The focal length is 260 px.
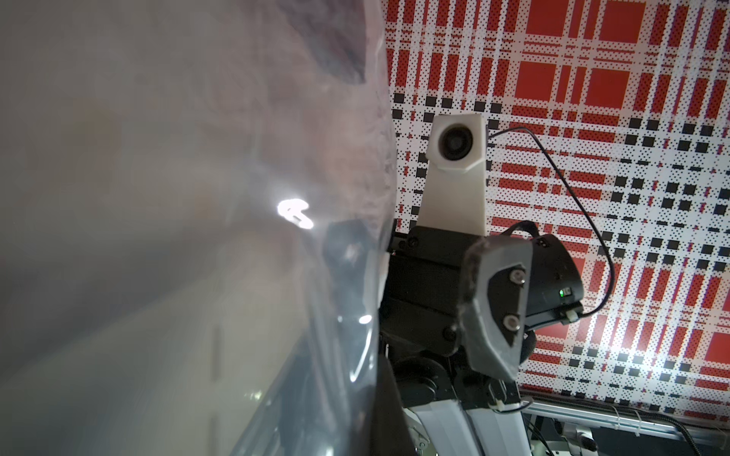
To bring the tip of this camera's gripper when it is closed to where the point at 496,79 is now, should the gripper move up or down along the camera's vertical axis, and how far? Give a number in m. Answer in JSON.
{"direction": "up", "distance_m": 0.331}

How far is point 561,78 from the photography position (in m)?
0.52

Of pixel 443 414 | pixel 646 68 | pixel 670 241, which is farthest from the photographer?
pixel 670 241

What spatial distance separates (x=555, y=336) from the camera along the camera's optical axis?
1.974 feet

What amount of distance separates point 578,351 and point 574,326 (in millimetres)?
63

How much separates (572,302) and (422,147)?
42.4cm

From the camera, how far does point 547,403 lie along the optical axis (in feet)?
1.99

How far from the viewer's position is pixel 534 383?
624 millimetres

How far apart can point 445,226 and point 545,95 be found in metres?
0.53

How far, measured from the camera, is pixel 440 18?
520mm

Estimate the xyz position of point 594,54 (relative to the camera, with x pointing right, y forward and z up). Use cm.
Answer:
(45.1, 50.8, 31.9)

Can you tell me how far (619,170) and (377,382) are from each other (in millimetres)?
715

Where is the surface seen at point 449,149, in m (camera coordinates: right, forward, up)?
(0.057, 0.177, 0.049)

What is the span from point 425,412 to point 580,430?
1.938 ft

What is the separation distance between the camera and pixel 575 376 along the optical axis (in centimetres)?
61.4

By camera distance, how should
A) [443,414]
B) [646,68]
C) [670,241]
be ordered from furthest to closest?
[670,241], [646,68], [443,414]

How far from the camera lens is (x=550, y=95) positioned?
20.59 inches

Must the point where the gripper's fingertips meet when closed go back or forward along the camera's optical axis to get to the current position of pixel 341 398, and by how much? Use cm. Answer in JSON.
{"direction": "back", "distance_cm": 2.4}

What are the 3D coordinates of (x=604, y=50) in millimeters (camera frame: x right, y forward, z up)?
(470, 505, 325)

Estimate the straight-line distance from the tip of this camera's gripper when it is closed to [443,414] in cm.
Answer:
25.4

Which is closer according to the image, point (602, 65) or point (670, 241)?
point (602, 65)

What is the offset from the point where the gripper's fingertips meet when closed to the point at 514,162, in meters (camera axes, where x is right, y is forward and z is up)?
(0.314, 0.450, 0.177)

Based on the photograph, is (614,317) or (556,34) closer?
(556,34)

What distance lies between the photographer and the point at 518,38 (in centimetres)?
51.3

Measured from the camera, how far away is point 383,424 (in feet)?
0.21

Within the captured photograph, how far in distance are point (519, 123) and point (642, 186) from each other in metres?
0.29

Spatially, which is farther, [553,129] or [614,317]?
[614,317]
